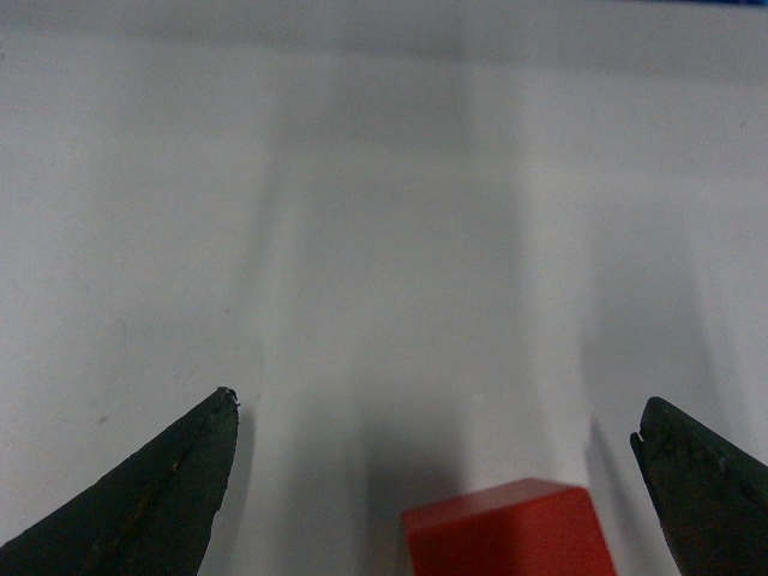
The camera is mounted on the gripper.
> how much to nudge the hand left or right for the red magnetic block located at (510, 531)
Right: 12 mm
